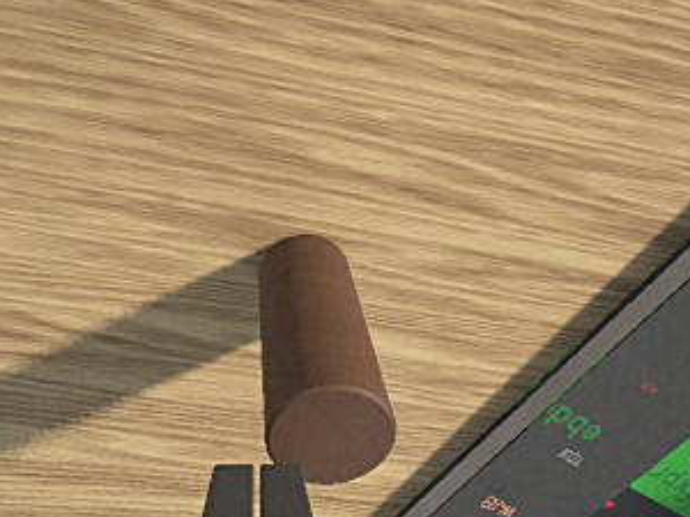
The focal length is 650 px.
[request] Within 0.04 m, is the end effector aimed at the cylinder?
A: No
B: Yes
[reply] B: Yes
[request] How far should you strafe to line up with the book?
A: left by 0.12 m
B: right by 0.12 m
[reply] B: right by 0.12 m
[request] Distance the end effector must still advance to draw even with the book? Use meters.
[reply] 0.06 m.
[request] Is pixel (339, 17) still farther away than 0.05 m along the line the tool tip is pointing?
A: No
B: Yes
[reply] B: Yes
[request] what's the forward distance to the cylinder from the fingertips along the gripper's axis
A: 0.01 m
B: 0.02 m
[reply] A: 0.01 m
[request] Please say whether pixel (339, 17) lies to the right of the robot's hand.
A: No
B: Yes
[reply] B: Yes
